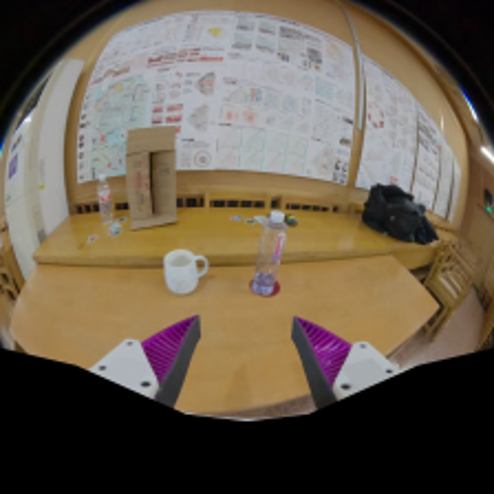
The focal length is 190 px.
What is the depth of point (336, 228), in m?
0.910
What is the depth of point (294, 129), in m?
0.870
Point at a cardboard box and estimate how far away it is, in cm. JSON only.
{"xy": [151, 173], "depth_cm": 72.1}
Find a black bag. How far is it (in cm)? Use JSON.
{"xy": [391, 212], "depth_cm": 84.2}
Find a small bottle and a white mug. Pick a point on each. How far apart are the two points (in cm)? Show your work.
Small bottle: at (274, 237), depth ≈ 43.5 cm
White mug: at (181, 274), depth ≈ 45.5 cm
Gap in the image plane ≈ 24.1 cm
Depth gap = 45.5 - 43.5 = 2.0 cm
Straight-line distance = √(gap in the image plane² + depth gap²) = √(24.1² + 2.0²) = 24.2 cm
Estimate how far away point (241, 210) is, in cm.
96.5
